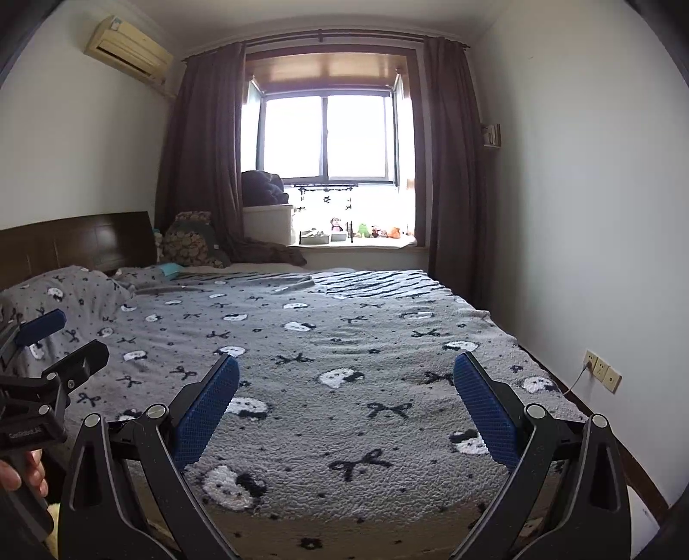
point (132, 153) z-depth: 1.27 m.
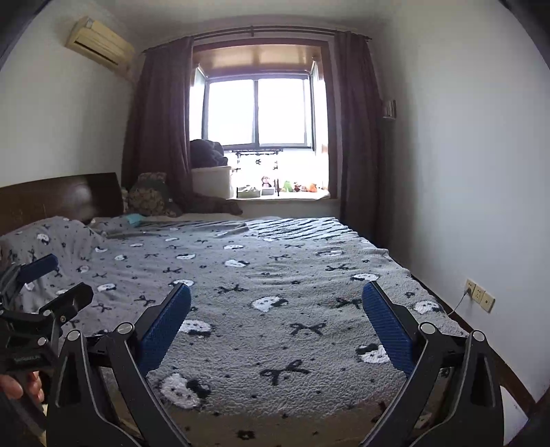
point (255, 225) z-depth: 1.41 m.
